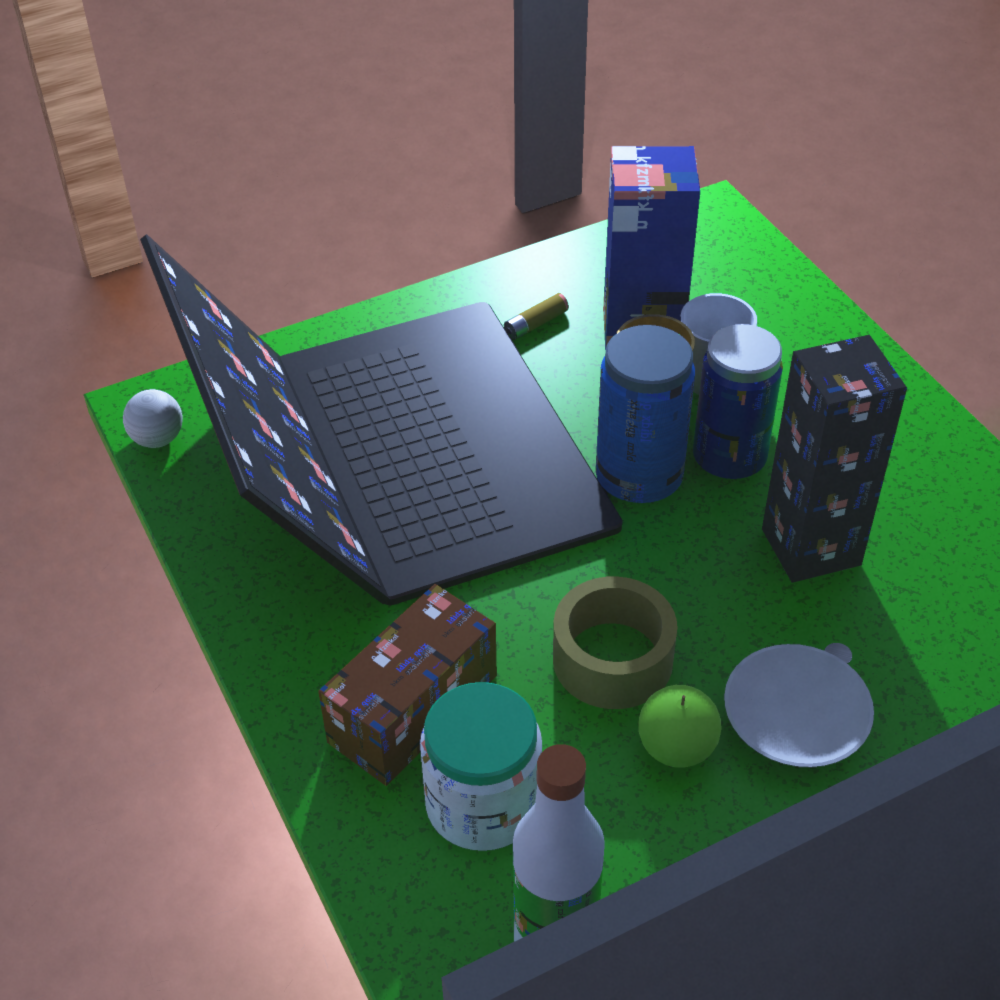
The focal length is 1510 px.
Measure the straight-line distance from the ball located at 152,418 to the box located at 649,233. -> 0.49 meters
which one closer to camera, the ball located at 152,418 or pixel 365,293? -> the ball located at 152,418
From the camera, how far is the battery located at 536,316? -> 1.53 meters
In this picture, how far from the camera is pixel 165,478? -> 1.41 meters
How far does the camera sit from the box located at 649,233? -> 1.40 meters
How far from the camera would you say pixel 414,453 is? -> 1.41 meters
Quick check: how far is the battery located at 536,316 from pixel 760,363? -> 0.30 meters
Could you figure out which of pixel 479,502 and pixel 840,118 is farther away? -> pixel 840,118
